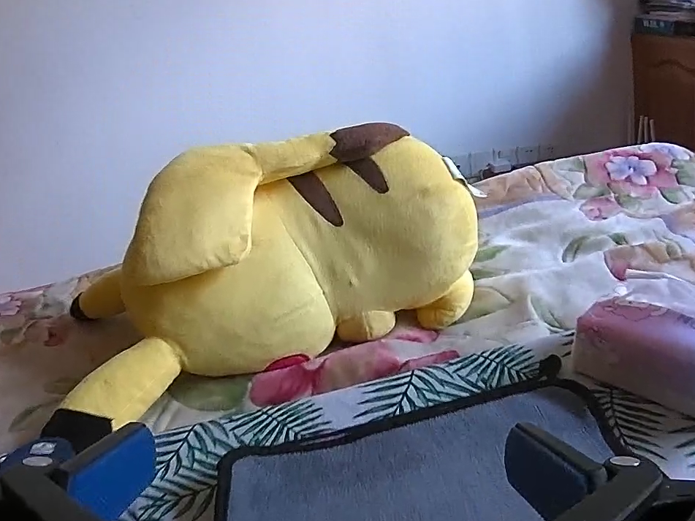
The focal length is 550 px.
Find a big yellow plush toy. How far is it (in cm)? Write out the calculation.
Pixel: (307, 248)
Endpoints: (204, 147), (275, 361)
Apparent span = sqrt((275 - 204)**2 + (361 - 147)**2) = 225 px
Actual span ~ 22.9 cm
Depth = focal length * actual span / apparent span = 550 * 22.9 / 225 = 56.0 cm
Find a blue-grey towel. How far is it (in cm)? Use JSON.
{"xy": [402, 482], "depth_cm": 36.9}
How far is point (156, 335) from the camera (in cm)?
51.5
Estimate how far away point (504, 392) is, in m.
0.44
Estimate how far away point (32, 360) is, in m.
0.62
